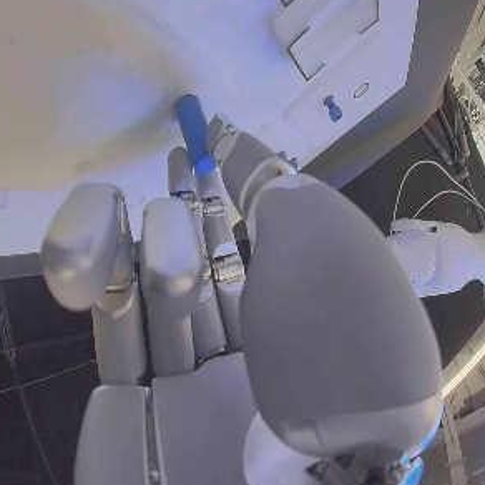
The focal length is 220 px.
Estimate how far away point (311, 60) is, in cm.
13.7
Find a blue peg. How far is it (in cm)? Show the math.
Pixel: (195, 133)
Endpoints: (184, 97), (208, 173)
Apparent size = √((208 − 184)² + (173 − 97)²) = 80 px
Actual size ≈ 4.3 cm
Depth = focal length × actual size / apparent size = 220 × 4.3 / 80 = 11.8 cm
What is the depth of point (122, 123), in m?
0.123
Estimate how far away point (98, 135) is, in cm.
11.8
